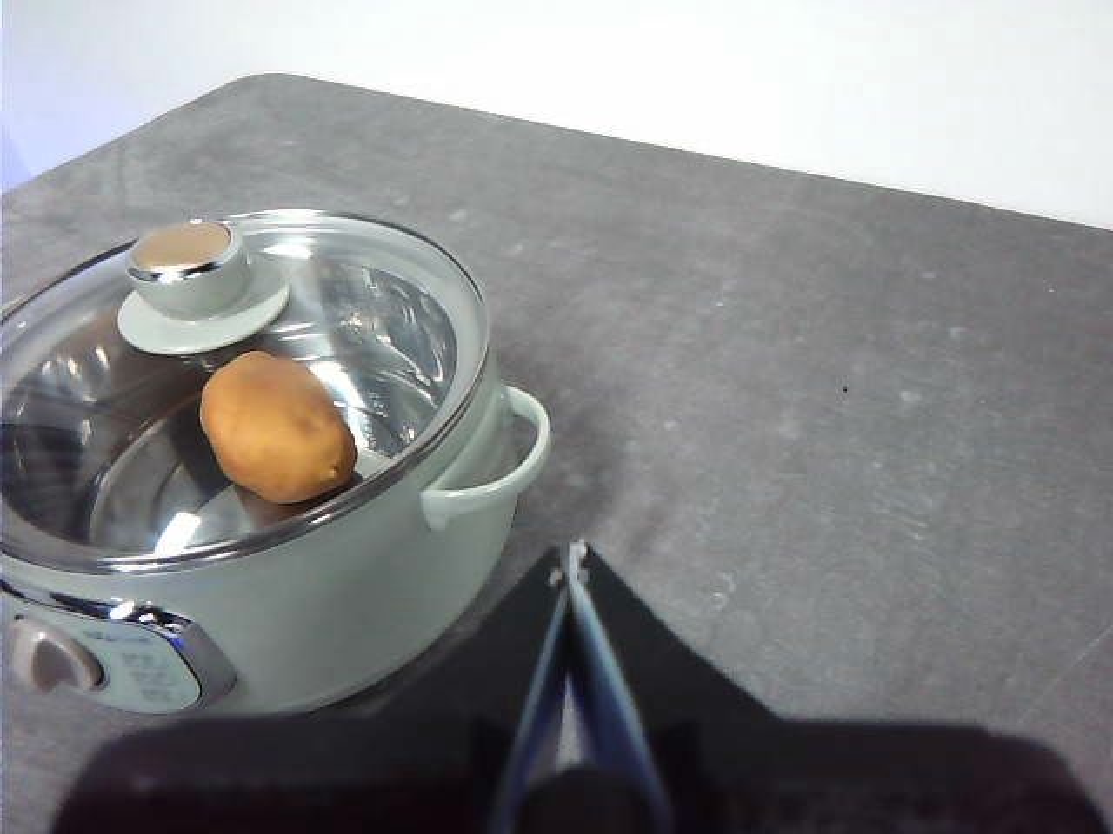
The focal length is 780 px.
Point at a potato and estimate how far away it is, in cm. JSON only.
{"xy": [280, 438], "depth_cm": 37.2}
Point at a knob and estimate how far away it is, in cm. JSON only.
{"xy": [47, 659], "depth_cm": 29.6}
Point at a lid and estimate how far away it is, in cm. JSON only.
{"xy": [117, 485], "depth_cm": 42.0}
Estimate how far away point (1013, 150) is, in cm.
65.3
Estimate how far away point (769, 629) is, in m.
0.398
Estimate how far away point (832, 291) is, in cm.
60.2
